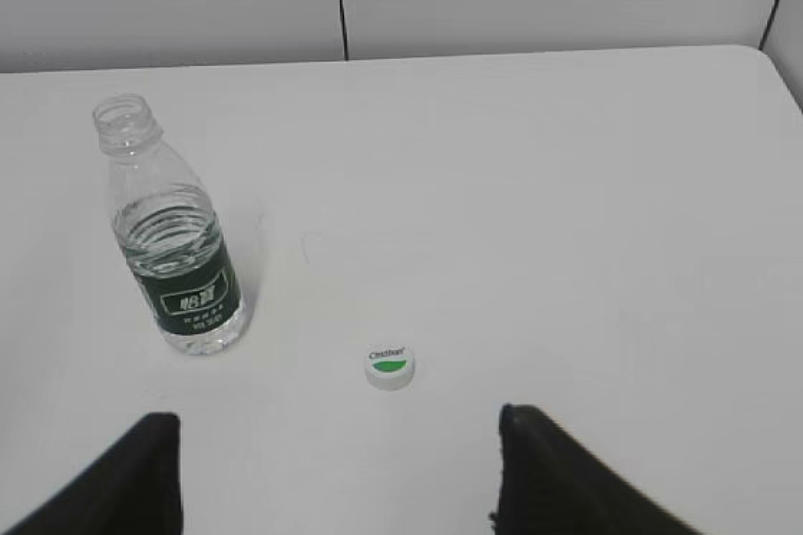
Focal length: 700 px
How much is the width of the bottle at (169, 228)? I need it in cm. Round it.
6 centimetres, roughly.

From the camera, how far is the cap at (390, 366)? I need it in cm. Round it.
About 43 centimetres from the camera.

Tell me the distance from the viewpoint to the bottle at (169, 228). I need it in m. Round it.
It's 0.39 metres away.

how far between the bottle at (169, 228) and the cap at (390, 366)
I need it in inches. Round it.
About 6 inches apart.

